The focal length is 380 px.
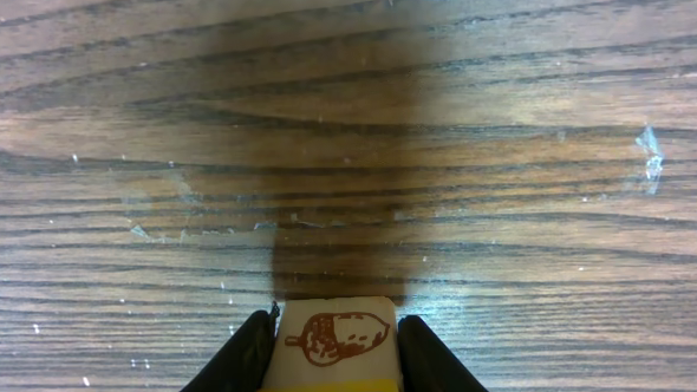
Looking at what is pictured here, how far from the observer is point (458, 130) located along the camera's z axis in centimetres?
8.8

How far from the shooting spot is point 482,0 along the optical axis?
0.079m

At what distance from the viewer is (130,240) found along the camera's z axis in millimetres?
102

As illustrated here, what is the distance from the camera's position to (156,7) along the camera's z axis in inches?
3.20

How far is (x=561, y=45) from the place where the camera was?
8.1cm

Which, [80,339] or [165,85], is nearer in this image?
[165,85]

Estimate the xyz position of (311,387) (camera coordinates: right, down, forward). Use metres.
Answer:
(-0.007, 0.038, 0.075)

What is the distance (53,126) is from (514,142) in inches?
4.33

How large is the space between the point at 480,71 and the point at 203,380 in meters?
0.081

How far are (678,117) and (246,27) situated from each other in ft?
0.322

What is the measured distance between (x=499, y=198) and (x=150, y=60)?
8.8 centimetres

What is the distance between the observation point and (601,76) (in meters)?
0.083

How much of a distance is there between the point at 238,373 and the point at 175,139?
5.6cm

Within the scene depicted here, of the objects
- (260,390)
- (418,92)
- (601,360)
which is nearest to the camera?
(260,390)

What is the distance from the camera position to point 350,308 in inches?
3.89

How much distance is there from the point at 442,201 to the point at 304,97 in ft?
0.136

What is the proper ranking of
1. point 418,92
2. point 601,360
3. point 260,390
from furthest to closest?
point 601,360, point 418,92, point 260,390

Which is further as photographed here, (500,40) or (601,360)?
(601,360)

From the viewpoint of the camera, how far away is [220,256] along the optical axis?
0.338ft

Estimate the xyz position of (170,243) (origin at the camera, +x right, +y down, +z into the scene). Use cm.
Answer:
(-4.7, 1.3, 10.2)

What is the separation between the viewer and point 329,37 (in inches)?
3.23

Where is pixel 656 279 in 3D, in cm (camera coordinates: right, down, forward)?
(8.1, 2.2, 10.1)

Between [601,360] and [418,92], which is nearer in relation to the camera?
[418,92]
